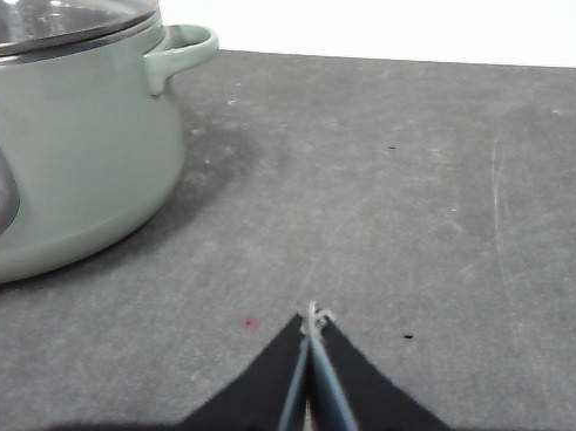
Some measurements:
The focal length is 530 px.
The distance between the lens and the spot at (6, 342) is 0.283 m.
Looking at the spot at (51, 221) and the spot at (372, 239), the camera sits closer to the spot at (51, 221).
In this image, the depth of the spot at (128, 394) is roughly 0.256 m.
The camera's distance to the spot at (412, 104) comes out to 0.584 m.
